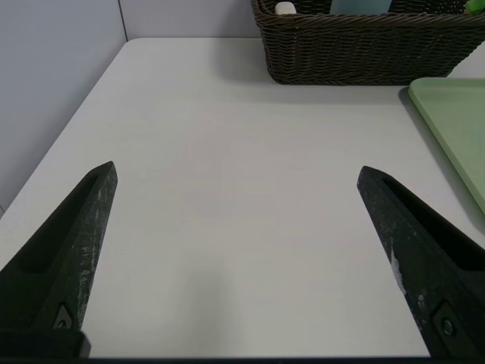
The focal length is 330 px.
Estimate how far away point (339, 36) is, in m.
0.38
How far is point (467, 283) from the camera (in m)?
0.07
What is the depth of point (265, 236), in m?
0.27
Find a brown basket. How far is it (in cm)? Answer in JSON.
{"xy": [401, 46], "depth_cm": 38.3}
